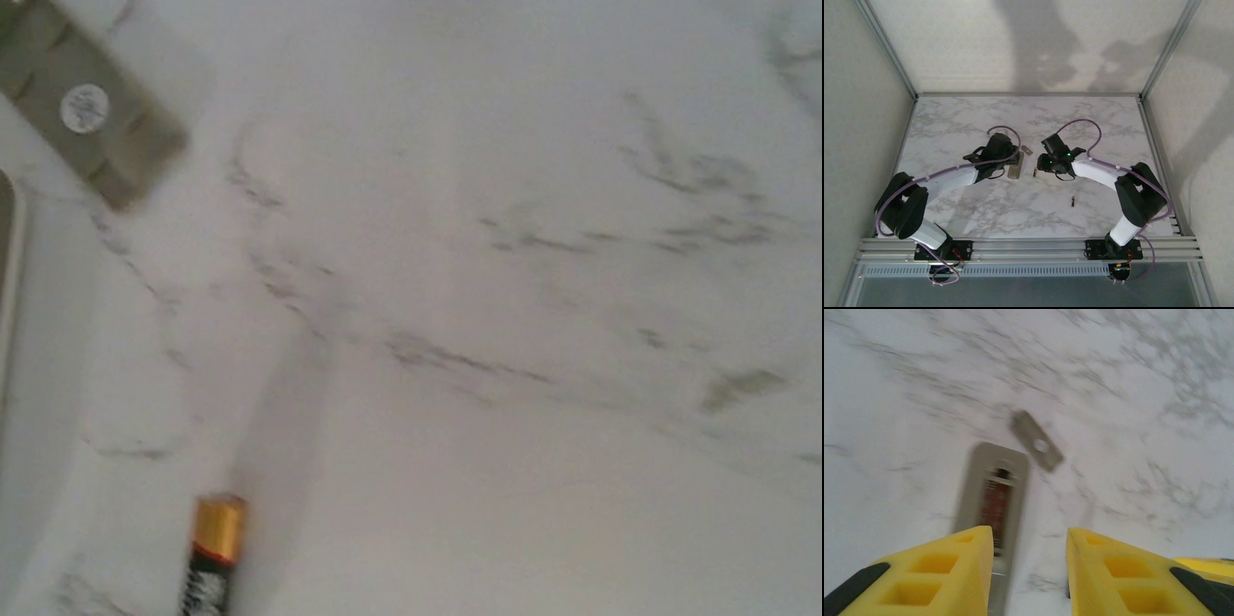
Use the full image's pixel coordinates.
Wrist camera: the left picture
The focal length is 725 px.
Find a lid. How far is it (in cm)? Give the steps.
Location: (80, 101)
Edge pixels: (31, 123), (102, 52)
Span in the image = √((102 - 31)² + (123 - 52)²) = 100 px
Actual span ≈ 2.4 cm
Distance from the camera = focal length · actual span / span in the image = 725 · 2.4 / 100 = 17.4 cm
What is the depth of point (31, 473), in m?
0.169
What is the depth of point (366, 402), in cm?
14.5
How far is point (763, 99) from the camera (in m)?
0.123
